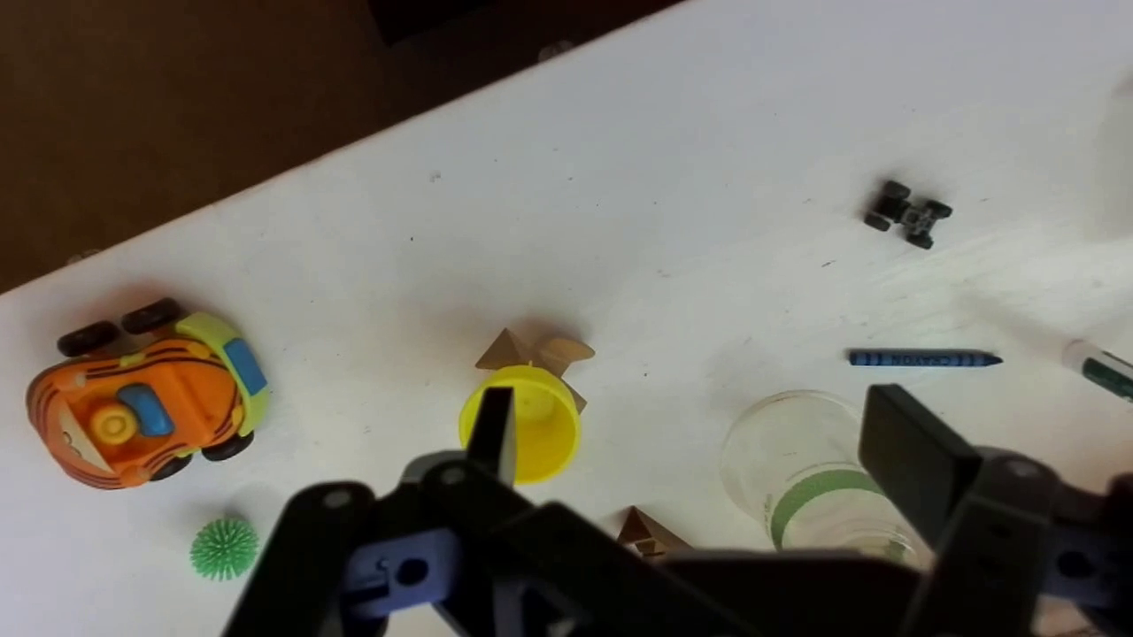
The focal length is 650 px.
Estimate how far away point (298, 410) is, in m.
0.400
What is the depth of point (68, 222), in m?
1.302
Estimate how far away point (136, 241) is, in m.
0.367
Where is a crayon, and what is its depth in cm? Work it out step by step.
Position in the image: (921, 359)
Opposite edges: (846, 358), (999, 358)
Span in pixels = 999 - 846 = 153 px
Physical span ≈ 8.6 cm
Distance from the camera = focal length · physical span / span in pixels = 650 · 8.6 / 153 = 36.5 cm
